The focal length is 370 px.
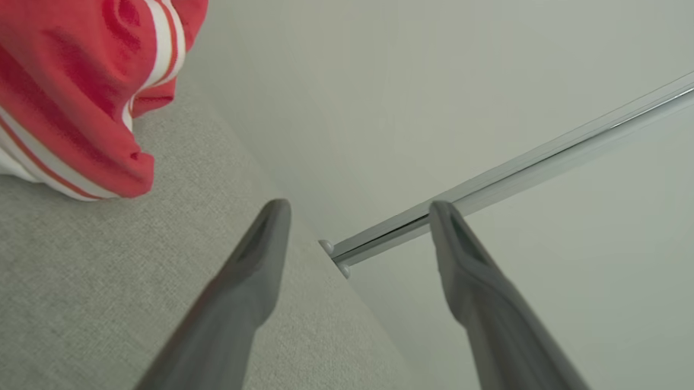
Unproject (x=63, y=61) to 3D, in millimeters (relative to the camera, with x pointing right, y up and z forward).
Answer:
(-106, 50, 142)

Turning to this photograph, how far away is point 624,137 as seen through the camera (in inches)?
24.61

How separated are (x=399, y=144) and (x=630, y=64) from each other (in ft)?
1.360

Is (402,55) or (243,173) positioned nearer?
(243,173)

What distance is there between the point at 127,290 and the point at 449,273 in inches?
7.73

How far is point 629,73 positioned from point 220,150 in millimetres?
662

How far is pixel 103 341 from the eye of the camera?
190 millimetres

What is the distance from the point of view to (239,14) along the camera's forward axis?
62.8 centimetres

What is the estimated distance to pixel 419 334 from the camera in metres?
0.867

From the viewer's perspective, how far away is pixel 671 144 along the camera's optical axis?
0.619 meters

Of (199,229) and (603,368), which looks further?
(603,368)

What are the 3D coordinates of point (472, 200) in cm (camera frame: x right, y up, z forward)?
(24.7, -1.2, 72.0)

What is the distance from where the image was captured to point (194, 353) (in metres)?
0.066

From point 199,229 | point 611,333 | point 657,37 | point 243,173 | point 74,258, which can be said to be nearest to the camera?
point 74,258

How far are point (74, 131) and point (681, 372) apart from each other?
1222mm

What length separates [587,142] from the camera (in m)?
0.644

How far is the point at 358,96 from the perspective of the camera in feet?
2.168

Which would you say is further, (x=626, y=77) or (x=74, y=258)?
(x=626, y=77)

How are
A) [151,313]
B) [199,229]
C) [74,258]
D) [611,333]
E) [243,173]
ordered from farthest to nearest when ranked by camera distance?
[611,333], [243,173], [199,229], [151,313], [74,258]

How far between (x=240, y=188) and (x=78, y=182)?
6.90 inches

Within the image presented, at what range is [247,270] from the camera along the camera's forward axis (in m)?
0.082

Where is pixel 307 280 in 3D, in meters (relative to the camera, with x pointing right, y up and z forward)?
(-0.039, -0.088, 0.385)
